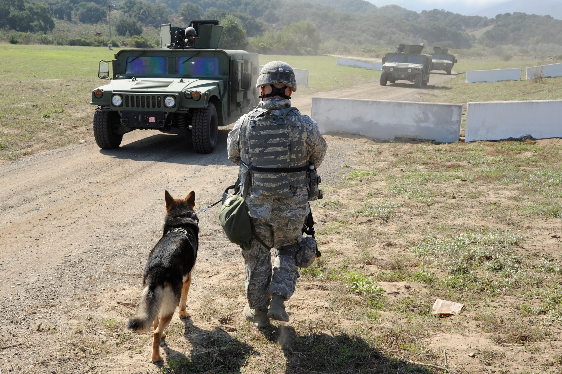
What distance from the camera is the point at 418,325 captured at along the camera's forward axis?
3203 millimetres

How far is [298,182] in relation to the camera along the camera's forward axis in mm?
2947

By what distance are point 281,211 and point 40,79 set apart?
15429mm

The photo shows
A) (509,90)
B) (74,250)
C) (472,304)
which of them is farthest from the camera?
(509,90)

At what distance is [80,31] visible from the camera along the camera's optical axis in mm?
78062

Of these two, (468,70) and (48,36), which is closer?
(468,70)

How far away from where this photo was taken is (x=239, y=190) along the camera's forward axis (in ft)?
10.2

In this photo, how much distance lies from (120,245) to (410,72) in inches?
770

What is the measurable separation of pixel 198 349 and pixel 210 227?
2.22 meters

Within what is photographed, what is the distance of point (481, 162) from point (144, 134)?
21.9 feet

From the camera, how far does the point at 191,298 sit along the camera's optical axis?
3.63m

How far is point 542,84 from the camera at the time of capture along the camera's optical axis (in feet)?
63.5

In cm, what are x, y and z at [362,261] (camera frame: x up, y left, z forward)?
(-67, -74, 423)

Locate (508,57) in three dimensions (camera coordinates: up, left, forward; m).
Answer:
(15.15, -26.69, 55.28)

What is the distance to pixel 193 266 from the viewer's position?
3277 mm

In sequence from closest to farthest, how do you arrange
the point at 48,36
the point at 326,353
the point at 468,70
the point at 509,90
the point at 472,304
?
1. the point at 326,353
2. the point at 472,304
3. the point at 509,90
4. the point at 468,70
5. the point at 48,36

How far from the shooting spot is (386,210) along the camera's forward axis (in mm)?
5484

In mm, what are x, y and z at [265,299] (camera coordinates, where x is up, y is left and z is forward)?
(-736, 102, 3090)

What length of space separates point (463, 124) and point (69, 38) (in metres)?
47.6

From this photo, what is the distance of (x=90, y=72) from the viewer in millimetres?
19094

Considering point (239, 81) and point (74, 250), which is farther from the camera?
point (239, 81)

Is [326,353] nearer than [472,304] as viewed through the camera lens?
Yes

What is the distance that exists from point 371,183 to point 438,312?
11.7 feet
